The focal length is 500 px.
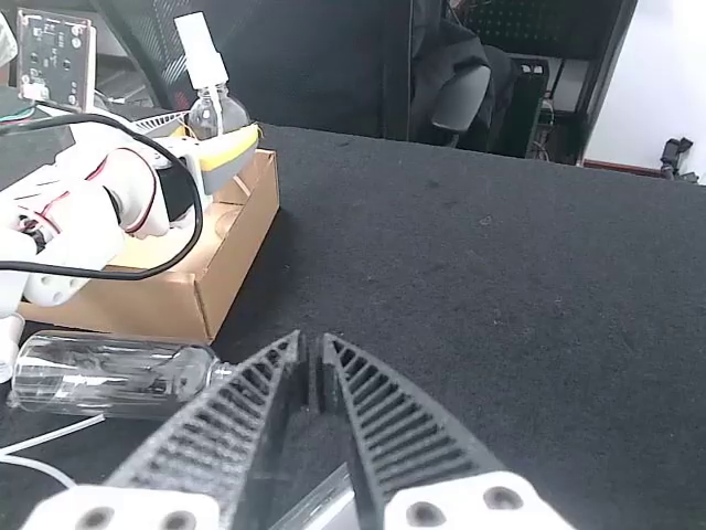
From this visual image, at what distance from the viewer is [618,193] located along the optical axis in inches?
15.07

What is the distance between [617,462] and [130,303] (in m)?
0.263

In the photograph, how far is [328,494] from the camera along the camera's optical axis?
0.225 meters

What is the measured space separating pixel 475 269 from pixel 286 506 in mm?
184

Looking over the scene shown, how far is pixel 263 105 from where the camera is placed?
2.208 feet

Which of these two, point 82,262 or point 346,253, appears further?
point 346,253

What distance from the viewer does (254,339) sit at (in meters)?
0.289

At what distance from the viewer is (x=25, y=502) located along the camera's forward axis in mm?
225

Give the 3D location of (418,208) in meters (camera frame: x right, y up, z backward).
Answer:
(0.043, 0.043, -0.376)

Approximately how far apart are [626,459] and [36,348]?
29.7 cm

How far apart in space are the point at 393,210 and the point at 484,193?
0.074m

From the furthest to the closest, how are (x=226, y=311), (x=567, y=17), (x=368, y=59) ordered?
(x=567, y=17), (x=368, y=59), (x=226, y=311)

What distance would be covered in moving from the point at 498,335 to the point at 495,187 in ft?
0.486

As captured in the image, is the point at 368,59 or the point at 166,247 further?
the point at 368,59

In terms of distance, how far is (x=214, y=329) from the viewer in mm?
290

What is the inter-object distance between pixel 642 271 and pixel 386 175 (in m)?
0.198

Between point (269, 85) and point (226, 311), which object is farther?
point (269, 85)

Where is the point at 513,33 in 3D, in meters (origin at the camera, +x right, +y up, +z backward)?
(0.388, 0.591, -1.276)

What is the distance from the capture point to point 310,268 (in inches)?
13.05

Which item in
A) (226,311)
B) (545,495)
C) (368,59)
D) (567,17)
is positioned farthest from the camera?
(567,17)

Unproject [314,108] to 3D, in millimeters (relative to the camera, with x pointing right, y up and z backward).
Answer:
(-60, 203, -646)

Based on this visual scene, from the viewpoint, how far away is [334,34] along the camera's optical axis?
0.572m

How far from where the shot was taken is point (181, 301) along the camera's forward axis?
10.70 inches
